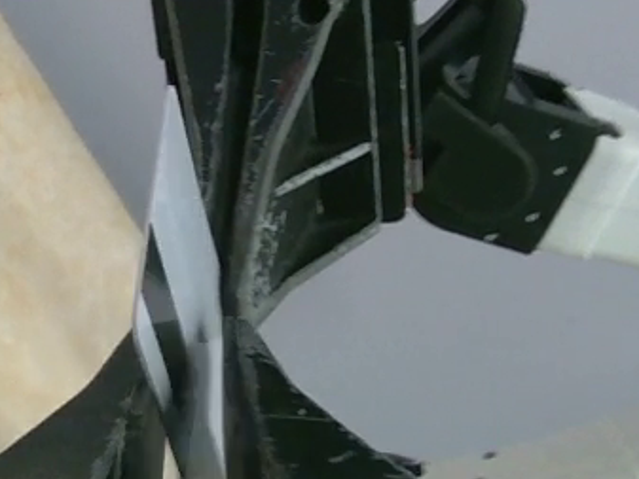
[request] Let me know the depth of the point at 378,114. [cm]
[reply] ~22.9 cm
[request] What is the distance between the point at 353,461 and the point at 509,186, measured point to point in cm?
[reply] ~24.0 cm
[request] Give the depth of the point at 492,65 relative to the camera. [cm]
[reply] ~30.1 cm
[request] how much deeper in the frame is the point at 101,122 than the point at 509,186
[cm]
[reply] ~38.1 cm
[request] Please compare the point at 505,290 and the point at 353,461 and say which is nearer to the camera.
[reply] the point at 353,461
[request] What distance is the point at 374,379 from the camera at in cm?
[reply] ~80.5 cm
